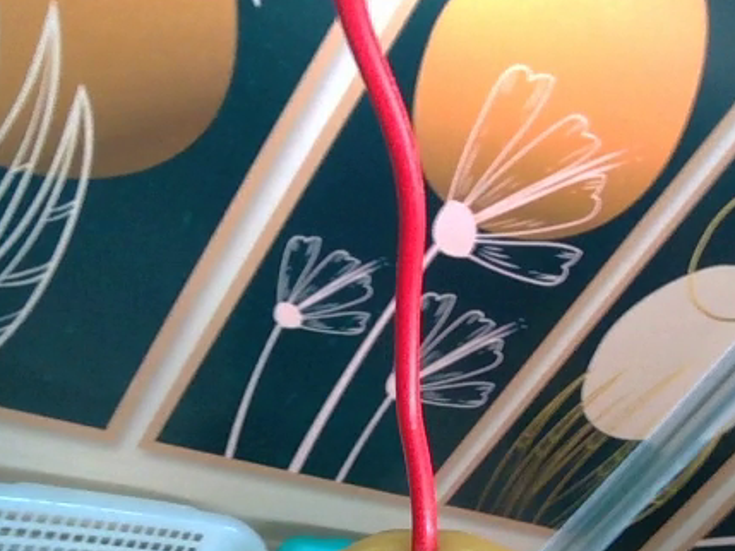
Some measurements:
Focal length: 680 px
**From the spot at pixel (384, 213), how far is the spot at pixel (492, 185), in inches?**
3.8 in

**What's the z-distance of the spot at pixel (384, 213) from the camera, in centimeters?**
55.5 cm

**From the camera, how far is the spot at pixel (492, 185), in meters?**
0.570 m

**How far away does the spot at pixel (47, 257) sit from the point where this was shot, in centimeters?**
49.6 cm

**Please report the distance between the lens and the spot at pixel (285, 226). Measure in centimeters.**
53.6 cm

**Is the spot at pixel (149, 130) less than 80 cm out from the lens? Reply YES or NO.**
YES

